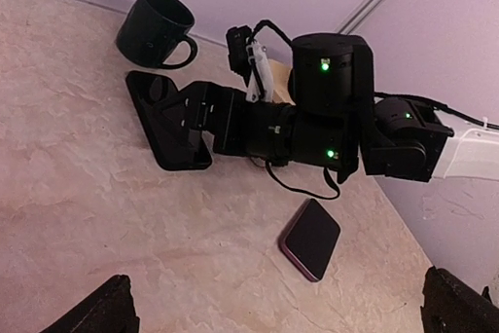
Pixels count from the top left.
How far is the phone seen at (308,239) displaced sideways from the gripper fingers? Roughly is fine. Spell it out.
Two inches right.
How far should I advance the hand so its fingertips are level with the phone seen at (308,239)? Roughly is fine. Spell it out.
Ten inches.
